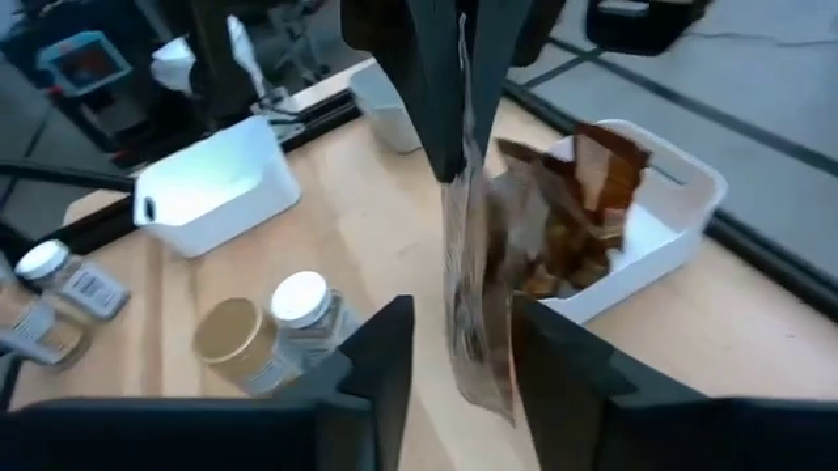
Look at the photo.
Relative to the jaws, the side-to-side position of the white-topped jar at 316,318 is 9 cm left.
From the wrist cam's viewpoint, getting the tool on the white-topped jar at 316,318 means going down.
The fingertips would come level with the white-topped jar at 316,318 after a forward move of 18 cm.
